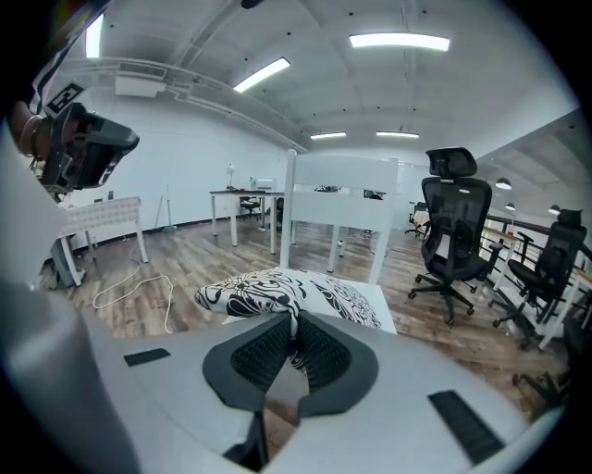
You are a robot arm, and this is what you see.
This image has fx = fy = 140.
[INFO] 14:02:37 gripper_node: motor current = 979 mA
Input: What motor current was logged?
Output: 979 mA
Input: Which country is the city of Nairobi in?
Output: Nairobi is in Kenya.
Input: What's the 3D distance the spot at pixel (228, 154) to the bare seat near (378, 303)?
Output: 4.46 metres
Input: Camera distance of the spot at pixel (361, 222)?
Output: 0.41 metres
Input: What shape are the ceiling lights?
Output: Long, thin rectangles
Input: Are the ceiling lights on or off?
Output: The ceiling lights are on.
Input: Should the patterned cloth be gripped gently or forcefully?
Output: Gently
